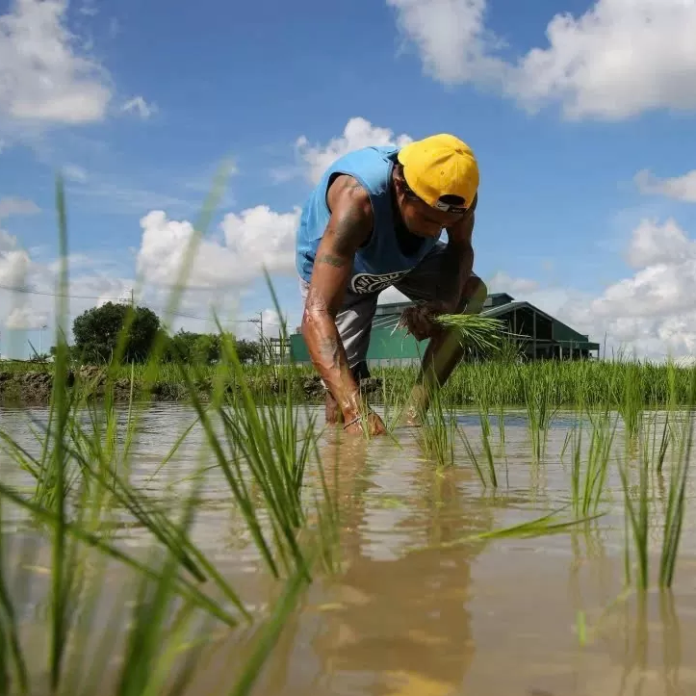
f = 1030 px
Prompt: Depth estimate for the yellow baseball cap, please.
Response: 2.51 m

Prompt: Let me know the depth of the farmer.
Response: 2.83 m

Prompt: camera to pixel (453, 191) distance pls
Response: 2.54 m

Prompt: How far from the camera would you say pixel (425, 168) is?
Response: 2.53 m

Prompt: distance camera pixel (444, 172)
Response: 2.51 m

